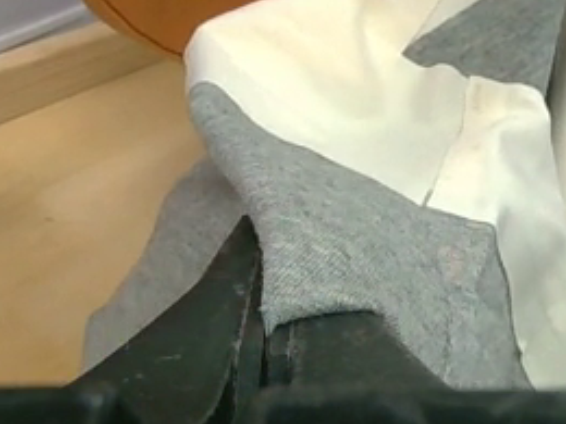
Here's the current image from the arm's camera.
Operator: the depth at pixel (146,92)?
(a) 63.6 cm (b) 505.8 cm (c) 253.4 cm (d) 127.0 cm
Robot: (a)
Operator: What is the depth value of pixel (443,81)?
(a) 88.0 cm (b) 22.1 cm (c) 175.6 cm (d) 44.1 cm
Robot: (b)
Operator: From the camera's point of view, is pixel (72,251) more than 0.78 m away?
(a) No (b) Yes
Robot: (a)
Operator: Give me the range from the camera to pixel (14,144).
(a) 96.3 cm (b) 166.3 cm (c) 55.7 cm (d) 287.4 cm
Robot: (c)
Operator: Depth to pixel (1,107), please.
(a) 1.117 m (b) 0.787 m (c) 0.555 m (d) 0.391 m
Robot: (c)
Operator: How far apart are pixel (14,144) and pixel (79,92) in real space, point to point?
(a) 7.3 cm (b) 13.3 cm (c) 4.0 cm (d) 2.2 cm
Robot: (a)
